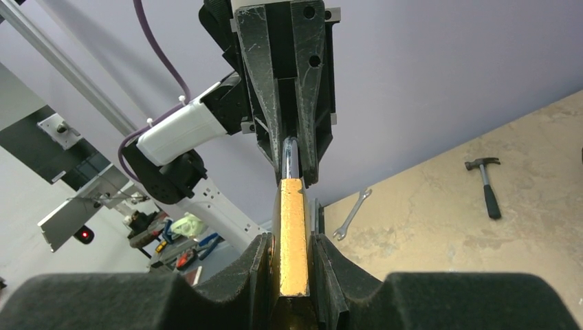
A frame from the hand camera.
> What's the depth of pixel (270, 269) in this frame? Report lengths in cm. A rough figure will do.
About 9 cm
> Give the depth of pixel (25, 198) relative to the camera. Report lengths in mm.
About 2262 mm
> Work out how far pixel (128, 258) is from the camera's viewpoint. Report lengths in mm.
About 2750 mm
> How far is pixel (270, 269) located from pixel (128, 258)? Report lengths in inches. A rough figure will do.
About 125 in
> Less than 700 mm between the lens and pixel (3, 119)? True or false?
False
